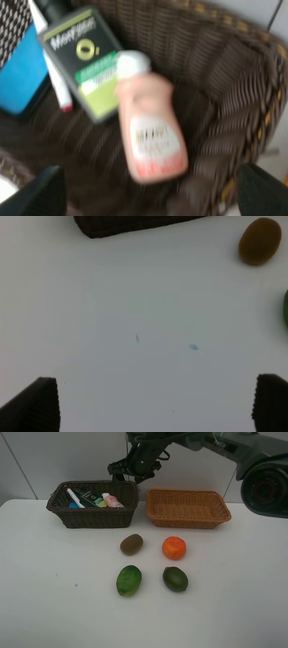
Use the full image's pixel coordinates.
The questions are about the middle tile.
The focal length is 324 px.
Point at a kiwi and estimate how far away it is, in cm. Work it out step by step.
Position in the image: (261, 241)
Opposite edges: (243, 232), (276, 250)
Span in pixels = sqrt((276 - 243)**2 + (250 - 232)**2) = 38 px
Real span ~ 5.4 cm
Depth = focal length * real span / span in pixels = 324 * 5.4 / 38 = 46.0 cm
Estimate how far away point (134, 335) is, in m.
0.416
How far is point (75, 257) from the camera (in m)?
0.498
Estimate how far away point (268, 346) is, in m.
0.411
